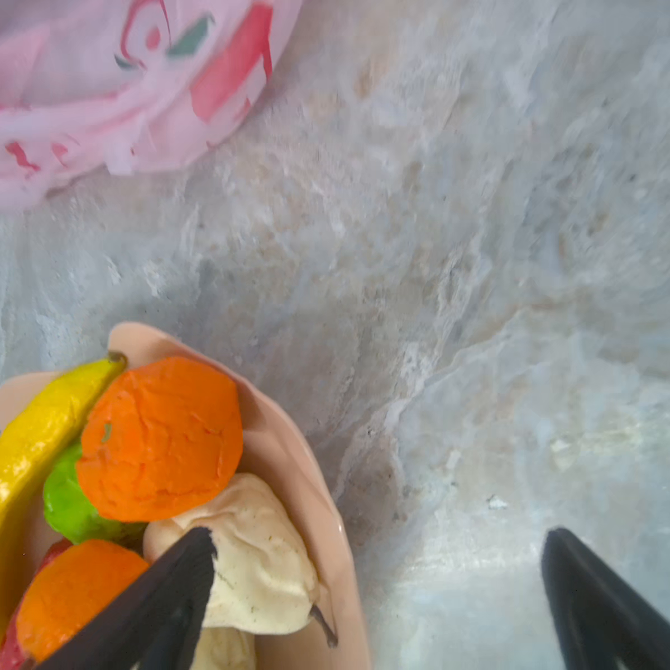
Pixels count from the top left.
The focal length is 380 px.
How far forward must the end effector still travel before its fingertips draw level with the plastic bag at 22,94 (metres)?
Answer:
0.296 metres.
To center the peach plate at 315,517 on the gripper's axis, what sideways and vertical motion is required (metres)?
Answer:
Left: 0.028 metres; down: 0.067 metres.
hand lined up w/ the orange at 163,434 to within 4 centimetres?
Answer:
No.
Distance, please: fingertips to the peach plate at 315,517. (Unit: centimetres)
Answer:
9.7 centimetres.
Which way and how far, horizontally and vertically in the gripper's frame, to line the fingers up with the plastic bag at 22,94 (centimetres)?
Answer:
Left: 28.4 centimetres; up: 11.5 centimetres.
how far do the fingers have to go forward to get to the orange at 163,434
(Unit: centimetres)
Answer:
5.3 centimetres.
